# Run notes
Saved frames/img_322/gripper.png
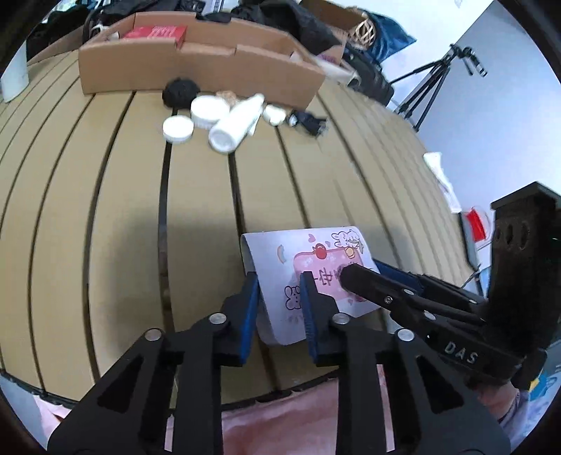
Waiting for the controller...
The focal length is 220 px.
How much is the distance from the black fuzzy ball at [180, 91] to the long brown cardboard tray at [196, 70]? 41 mm
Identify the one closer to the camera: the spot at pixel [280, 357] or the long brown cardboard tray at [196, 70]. The spot at pixel [280, 357]
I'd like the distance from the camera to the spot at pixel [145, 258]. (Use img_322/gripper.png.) 121 mm
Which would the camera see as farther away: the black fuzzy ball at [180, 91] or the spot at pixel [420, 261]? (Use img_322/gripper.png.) The spot at pixel [420, 261]
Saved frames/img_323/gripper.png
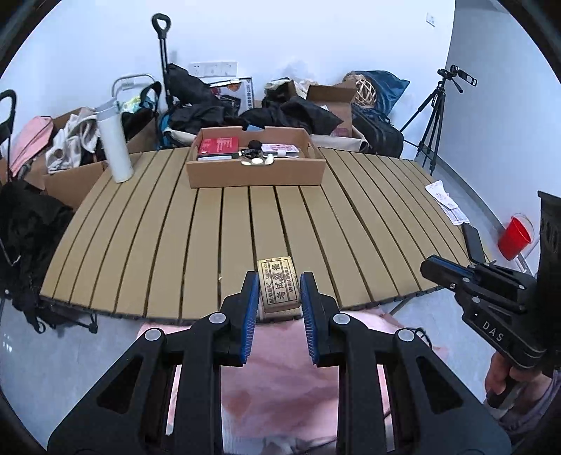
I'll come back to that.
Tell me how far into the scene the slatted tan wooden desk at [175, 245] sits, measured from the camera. 349 mm
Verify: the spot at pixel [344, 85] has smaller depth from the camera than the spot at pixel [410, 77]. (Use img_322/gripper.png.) Yes
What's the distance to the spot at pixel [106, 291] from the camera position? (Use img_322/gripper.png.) 99 mm
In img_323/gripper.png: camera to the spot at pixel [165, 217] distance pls 396 mm
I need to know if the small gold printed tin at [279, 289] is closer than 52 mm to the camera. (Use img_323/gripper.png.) No
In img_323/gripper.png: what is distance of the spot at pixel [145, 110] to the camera 666 mm
